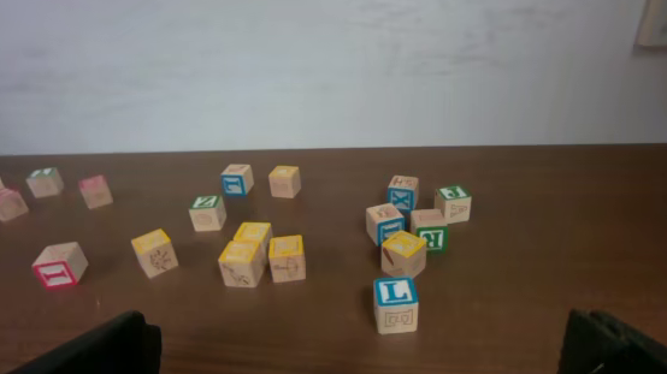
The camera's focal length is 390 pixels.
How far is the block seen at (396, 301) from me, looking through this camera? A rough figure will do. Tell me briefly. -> The depth is 294mm.
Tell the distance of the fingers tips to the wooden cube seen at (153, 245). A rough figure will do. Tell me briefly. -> My estimate: 339mm.
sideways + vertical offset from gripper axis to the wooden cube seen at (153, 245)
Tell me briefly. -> Shift 185mm left and 134mm down.
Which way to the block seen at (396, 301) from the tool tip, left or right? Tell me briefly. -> Right!
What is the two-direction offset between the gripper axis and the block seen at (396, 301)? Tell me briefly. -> Move 41mm right and 126mm down.
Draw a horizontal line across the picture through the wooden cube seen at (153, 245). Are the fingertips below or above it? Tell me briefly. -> In the picture, the fingertips are below the wooden cube seen at (153, 245).
